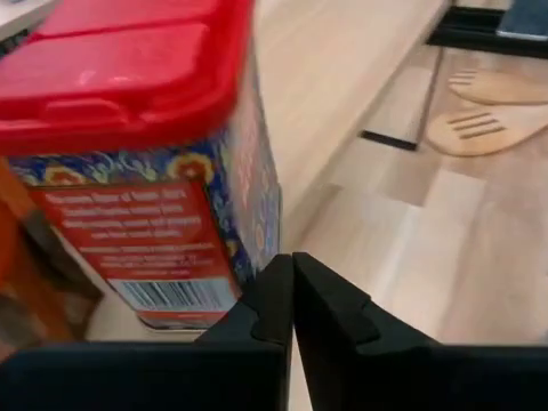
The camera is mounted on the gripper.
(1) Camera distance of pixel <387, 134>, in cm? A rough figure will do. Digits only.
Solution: 40
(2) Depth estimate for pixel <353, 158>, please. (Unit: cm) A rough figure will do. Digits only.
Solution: 38
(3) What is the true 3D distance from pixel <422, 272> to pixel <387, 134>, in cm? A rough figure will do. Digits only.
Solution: 17
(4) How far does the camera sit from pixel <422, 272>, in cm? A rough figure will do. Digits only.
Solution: 29
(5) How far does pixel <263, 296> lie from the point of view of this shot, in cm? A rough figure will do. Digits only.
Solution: 8
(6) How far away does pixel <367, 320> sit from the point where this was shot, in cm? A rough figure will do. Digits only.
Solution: 7
